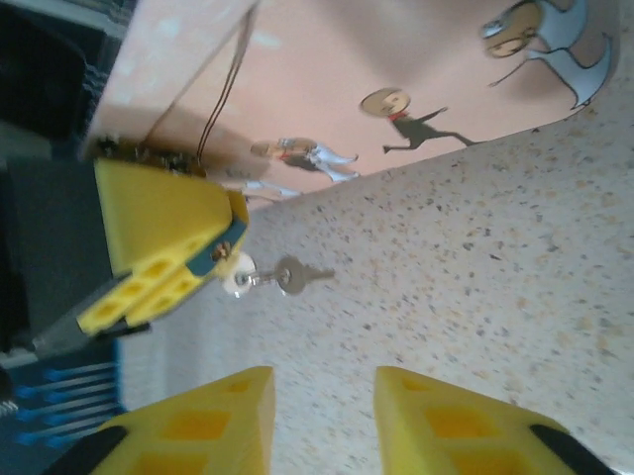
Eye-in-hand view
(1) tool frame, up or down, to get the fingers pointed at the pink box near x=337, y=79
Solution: Up.
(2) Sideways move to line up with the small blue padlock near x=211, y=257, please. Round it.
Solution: Left: 4cm.
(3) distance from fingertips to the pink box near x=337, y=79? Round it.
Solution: 7cm.
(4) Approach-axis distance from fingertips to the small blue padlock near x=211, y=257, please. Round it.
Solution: 5cm.
